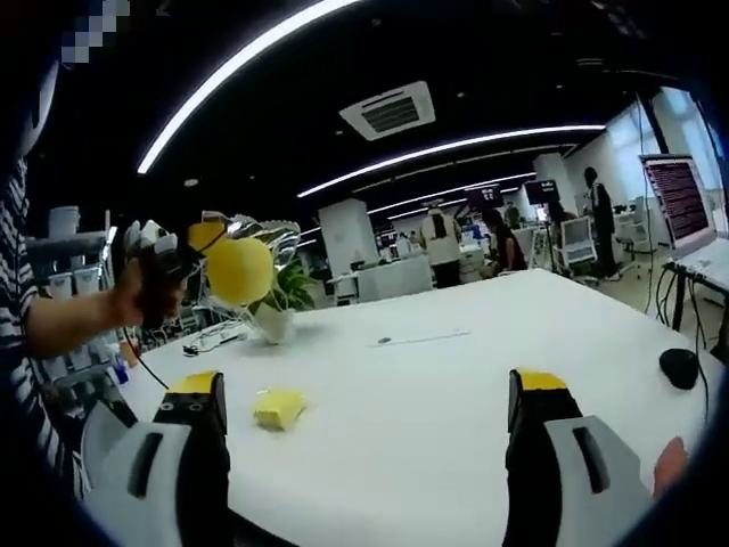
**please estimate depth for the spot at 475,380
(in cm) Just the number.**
35.8

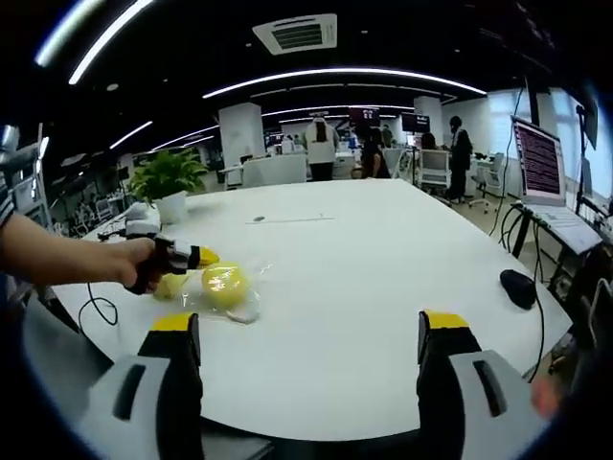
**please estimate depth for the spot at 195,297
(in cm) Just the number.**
31.7

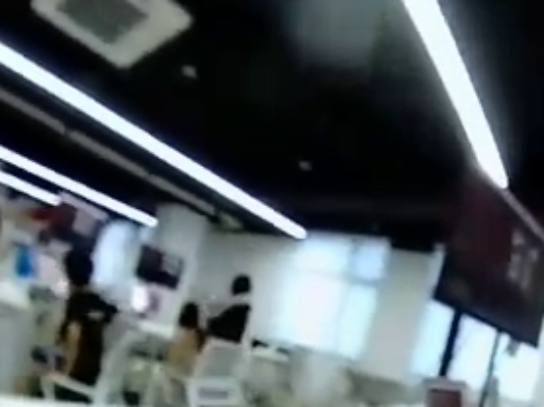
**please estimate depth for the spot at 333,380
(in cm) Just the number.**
440.8

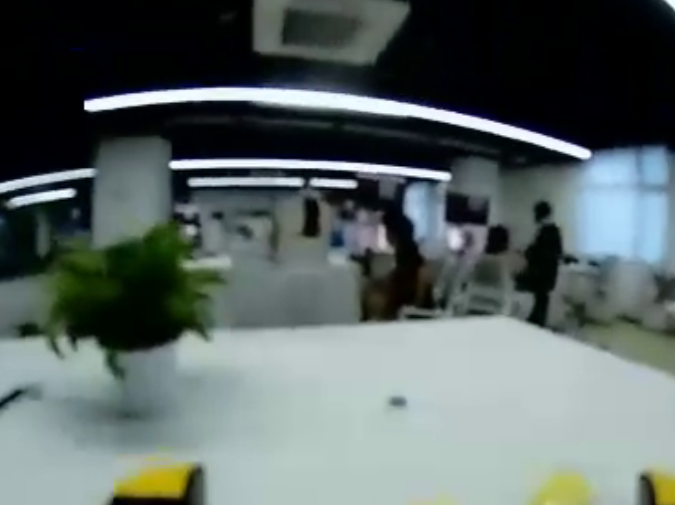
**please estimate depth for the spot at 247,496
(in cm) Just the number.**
38.8

